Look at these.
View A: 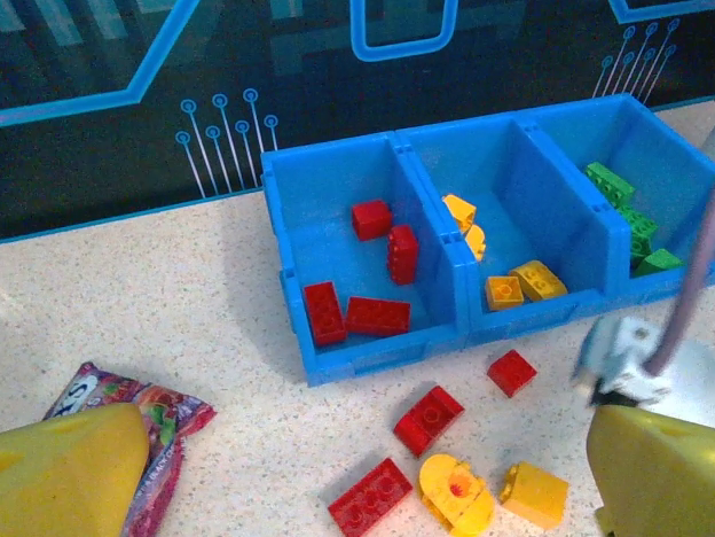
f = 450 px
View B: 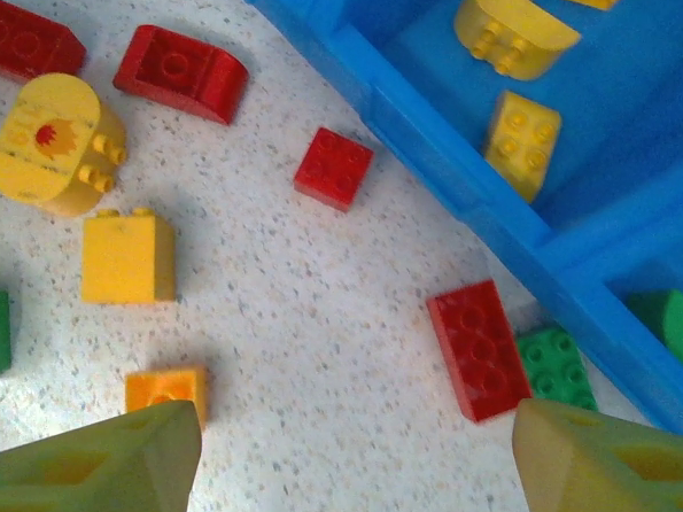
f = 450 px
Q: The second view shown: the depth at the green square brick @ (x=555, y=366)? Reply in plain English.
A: The range from the camera to the green square brick @ (x=555, y=366) is 220 mm.
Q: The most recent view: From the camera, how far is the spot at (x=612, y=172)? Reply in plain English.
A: The distance from the camera to the spot at (x=612, y=172) is 200 mm.
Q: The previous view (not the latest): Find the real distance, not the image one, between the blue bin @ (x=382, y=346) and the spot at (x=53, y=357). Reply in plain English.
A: Measured in 3D, the distance from the blue bin @ (x=382, y=346) to the spot at (x=53, y=357) is 343 mm.
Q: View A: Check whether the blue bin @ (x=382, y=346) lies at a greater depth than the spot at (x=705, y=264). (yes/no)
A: Yes
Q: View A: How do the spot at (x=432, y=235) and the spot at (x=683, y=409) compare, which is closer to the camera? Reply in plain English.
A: Between the spot at (x=432, y=235) and the spot at (x=683, y=409), the one more in the foreground is the spot at (x=683, y=409).
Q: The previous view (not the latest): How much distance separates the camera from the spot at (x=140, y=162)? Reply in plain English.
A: The camera sees the spot at (x=140, y=162) at a depth of 558 mm.
